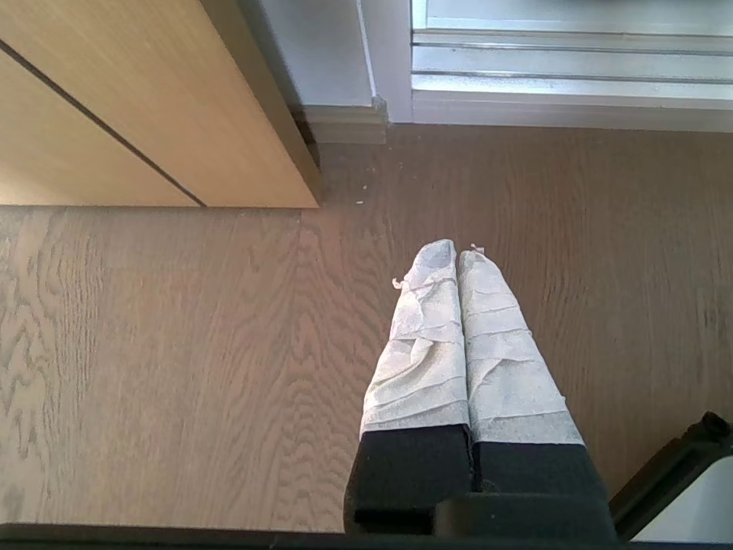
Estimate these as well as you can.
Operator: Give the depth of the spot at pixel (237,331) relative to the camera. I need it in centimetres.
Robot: around 68.5 centimetres
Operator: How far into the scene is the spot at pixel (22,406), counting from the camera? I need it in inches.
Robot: around 27.3 inches
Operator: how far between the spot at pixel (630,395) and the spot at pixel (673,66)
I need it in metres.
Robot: around 0.440 metres
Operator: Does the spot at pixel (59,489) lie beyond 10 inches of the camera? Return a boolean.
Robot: true
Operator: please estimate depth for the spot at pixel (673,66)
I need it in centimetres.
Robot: around 63.4 centimetres
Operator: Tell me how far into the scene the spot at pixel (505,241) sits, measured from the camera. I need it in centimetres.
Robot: around 67.7 centimetres
